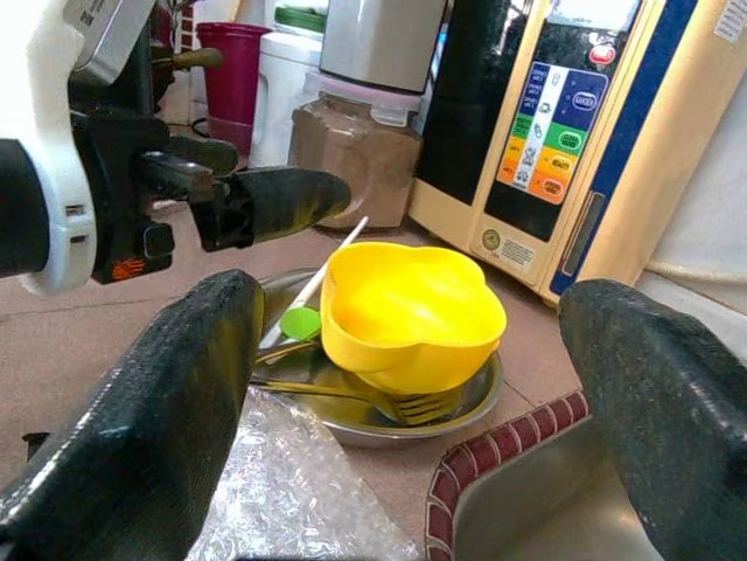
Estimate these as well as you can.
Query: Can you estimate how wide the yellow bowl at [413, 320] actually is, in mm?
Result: That'd be about 98 millimeters.
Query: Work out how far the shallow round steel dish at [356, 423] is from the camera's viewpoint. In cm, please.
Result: 22.3 centimeters, roughly.
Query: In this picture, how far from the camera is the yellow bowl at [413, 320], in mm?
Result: Close to 302 millimeters.
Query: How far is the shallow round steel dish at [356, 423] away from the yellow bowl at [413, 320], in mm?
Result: Around 95 millimeters, point to point.
